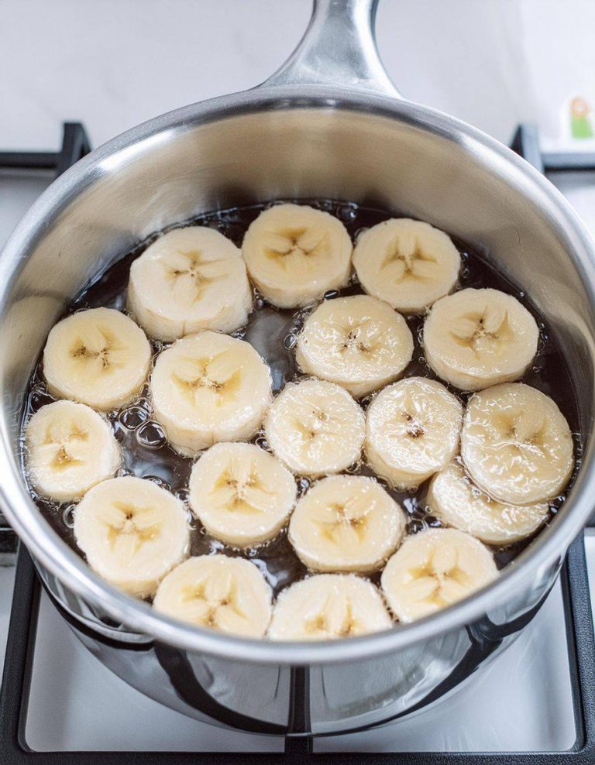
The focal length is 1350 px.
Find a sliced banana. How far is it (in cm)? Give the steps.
Pixel: (210, 390)
Endpoints: (157, 420), (263, 361)
Apparent size = sqrt((263 - 157)^2 + (420 - 361)^2) = 121 px
True size ≈ 3.2 cm
Distance = focal length * true size / apparent size = 1350 * 3.2 / 121 = 35.7 cm
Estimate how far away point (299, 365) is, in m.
0.369
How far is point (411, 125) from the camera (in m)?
0.359
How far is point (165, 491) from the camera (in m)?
0.343
